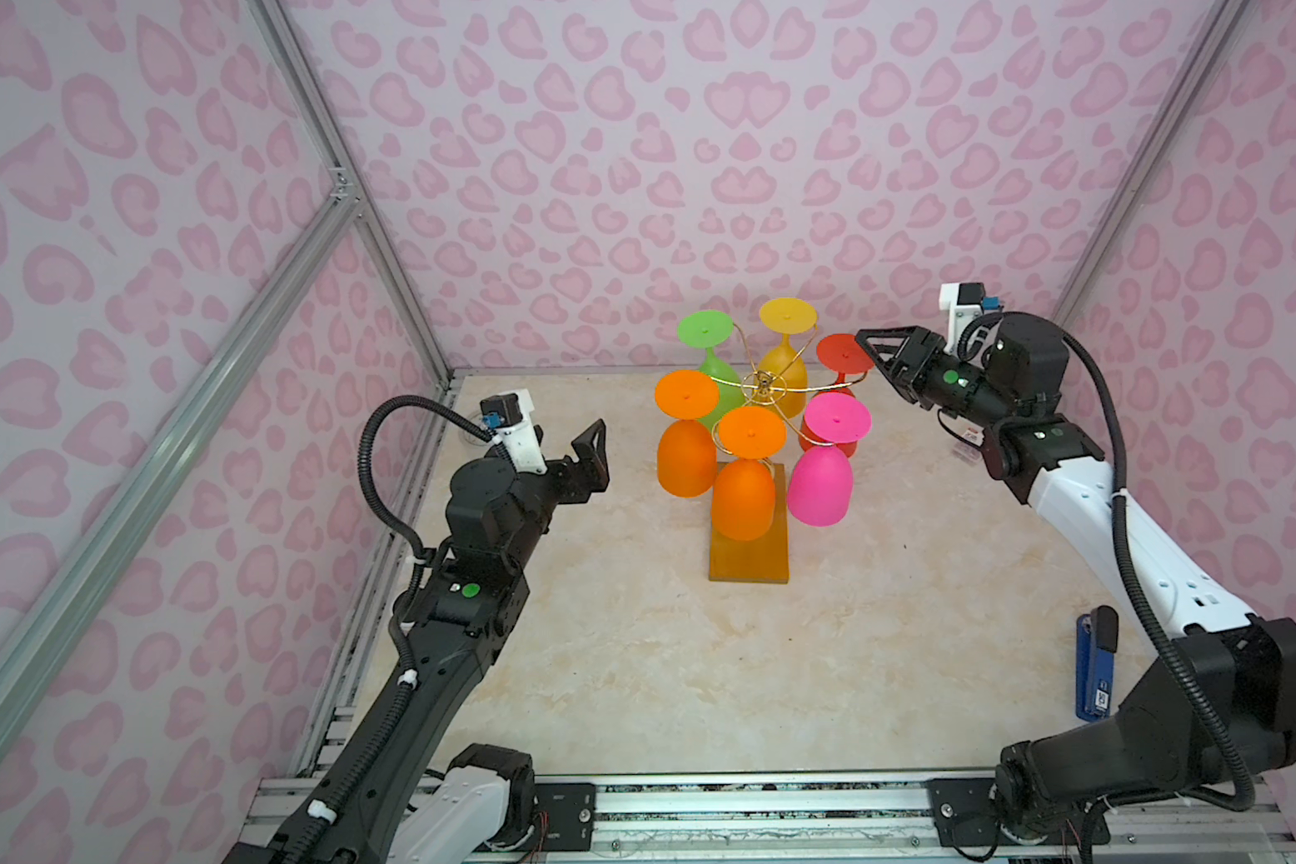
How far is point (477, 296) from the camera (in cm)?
113.1
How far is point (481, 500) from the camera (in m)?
0.55
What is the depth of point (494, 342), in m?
1.22
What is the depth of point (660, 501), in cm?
103.8
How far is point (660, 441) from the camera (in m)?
0.81
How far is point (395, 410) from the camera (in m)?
0.53
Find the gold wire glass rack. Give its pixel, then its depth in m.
(730, 561), 0.947 m
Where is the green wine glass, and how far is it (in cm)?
(709, 329), 82.3 cm
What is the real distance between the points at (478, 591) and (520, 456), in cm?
15.0
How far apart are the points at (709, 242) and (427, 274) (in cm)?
49.4
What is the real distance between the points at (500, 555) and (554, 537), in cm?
43.8
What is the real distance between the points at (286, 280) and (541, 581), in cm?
53.3
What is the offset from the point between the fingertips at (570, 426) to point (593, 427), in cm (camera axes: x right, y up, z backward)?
3.6, -0.2, 4.8
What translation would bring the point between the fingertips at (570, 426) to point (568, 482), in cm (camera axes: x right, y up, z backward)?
1.6, -6.1, 8.7
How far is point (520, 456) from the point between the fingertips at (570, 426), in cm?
11.4
